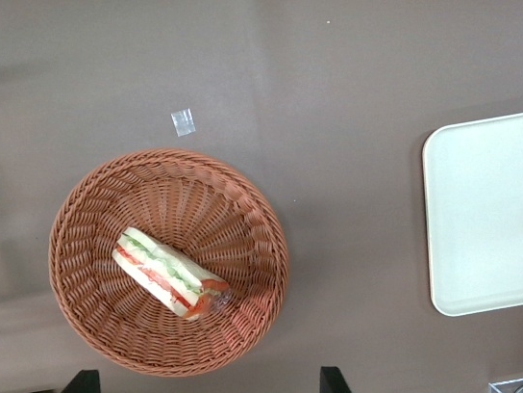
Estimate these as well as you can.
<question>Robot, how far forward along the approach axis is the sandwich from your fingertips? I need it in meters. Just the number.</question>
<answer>0.246</answer>
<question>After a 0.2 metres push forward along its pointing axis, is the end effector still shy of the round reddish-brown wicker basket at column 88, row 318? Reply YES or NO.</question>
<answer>YES</answer>
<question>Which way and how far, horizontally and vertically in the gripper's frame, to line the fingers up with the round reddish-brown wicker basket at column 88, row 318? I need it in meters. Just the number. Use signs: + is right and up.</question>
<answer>-0.179, -0.109</answer>
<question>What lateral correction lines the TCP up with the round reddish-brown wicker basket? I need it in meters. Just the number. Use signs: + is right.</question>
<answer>-0.179</answer>
